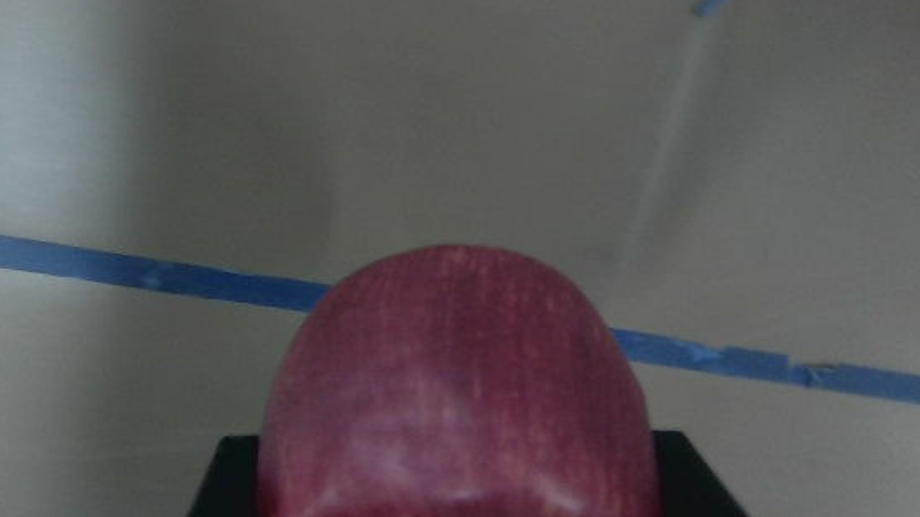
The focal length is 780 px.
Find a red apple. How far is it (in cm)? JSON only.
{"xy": [456, 436], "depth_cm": 13.4}
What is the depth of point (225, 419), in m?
0.243
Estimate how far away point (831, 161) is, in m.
0.223
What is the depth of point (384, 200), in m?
0.223
